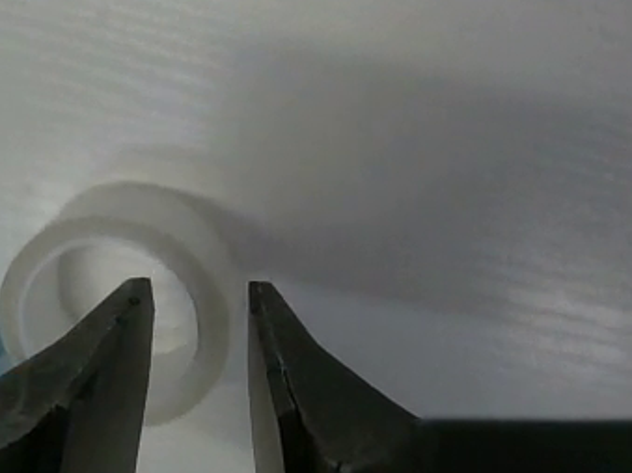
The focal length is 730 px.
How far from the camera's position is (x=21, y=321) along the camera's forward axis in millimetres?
162

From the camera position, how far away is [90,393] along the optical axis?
0.09 m

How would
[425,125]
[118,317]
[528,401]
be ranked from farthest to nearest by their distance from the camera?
[528,401], [425,125], [118,317]

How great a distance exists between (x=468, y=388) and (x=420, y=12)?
8.1 cm

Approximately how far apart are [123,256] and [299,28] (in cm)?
6.5

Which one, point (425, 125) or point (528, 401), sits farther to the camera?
point (528, 401)

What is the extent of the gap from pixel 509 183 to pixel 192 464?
10.1 cm

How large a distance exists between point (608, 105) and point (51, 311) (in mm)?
125

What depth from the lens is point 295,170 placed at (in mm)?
146

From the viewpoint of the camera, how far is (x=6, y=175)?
15.1cm

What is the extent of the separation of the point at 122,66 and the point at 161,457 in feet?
0.32

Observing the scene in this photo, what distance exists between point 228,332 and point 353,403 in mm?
81

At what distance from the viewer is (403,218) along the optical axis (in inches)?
5.87

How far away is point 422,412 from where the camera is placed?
0.552 feet

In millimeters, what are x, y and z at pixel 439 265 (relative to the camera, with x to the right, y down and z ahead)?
(24, 6, 153)

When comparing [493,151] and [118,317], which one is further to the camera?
[493,151]

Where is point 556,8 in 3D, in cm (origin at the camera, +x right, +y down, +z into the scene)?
(4.1, -4.0, 13.1)

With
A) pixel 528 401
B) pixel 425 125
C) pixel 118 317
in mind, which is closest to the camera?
pixel 118 317

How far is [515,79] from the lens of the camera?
0.447ft

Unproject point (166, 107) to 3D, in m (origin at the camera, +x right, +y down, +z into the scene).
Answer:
(-0.030, -0.026, 0.143)

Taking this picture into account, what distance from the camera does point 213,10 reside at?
0.13 m

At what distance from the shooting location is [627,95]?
136mm
